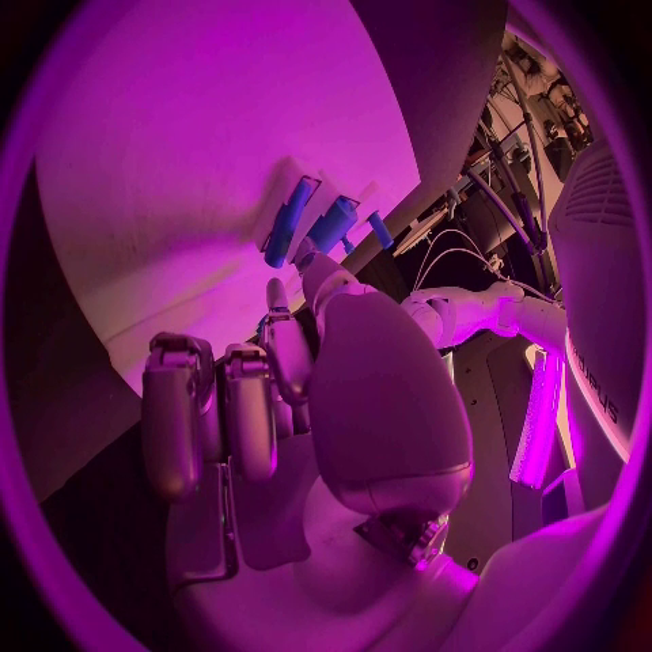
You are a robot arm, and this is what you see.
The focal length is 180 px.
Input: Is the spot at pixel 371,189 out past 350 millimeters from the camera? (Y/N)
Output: N
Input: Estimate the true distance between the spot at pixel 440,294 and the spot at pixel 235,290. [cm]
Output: About 39.6 centimeters apart.
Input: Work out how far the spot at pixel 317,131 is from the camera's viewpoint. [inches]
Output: Its depth is about 3.1 inches.
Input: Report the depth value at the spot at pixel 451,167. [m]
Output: Looks like 0.294 meters.
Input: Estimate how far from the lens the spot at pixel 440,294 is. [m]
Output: I'd estimate 0.352 meters.
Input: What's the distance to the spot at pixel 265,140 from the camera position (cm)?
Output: Close to 6.7 centimeters.
